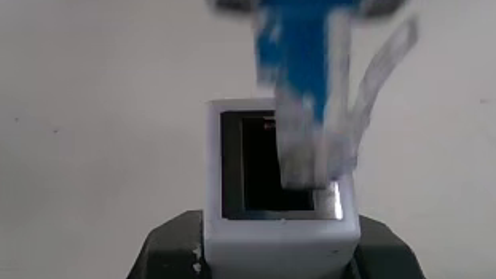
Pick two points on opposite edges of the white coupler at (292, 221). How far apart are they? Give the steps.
Physical span: about 1.8 cm
Opposite edges: (204, 221), (358, 221)
Span in pixels = 358 - 204 = 154 px
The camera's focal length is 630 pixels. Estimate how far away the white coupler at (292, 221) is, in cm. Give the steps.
Distance from the camera = focal length * physical span / span in pixels = 630 * 1.8 / 154 = 7.4 cm
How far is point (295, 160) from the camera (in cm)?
7.1
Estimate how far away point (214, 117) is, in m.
0.083
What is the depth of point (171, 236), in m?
0.080
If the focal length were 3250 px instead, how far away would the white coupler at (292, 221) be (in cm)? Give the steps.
Distance from the camera = focal length * physical span / span in pixels = 3250 * 1.8 / 154 = 38.0 cm
